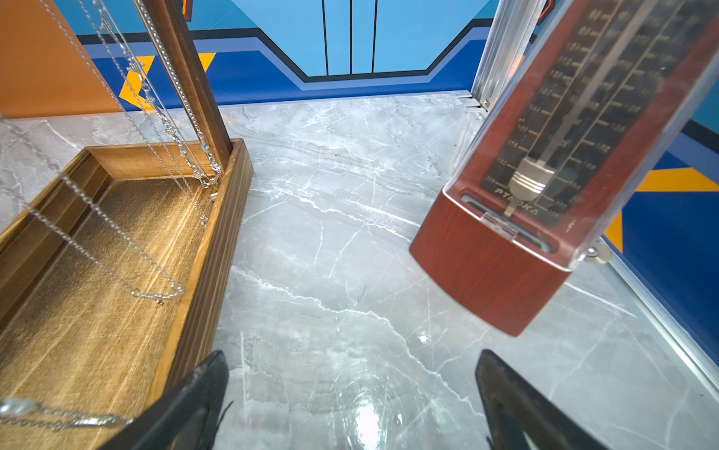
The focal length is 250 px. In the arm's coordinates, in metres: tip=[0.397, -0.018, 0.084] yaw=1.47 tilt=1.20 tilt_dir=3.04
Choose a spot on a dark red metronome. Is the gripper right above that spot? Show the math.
Dark red metronome: pixel (544, 175)
Going straight down, the gripper lands at: (353, 399)
Gap right in the picture ≈ 0.091 m
Gap up in the picture ≈ 0.071 m
Picture right, in the arm's axes = (cos(yaw), sin(yaw)) = (cos(1.47), sin(1.47)) = (0.101, 0.995)
Picture up, in the arm's axes = (-sin(yaw), cos(yaw)) = (-0.995, 0.101)
Move = gap right * picture right + gap up * picture up = 0.091 * (0.101, 0.995) + 0.071 * (-0.995, 0.101) = (-0.061, 0.098) m
New position = tip + move = (0.397, -0.018) + (-0.061, 0.098) = (0.336, 0.080) m
Distance to move = sqrt((-0.061)^2 + 0.098^2) = 0.115 m
Lined up (within 0.02 m)? 0.115 >= 0.02, so no
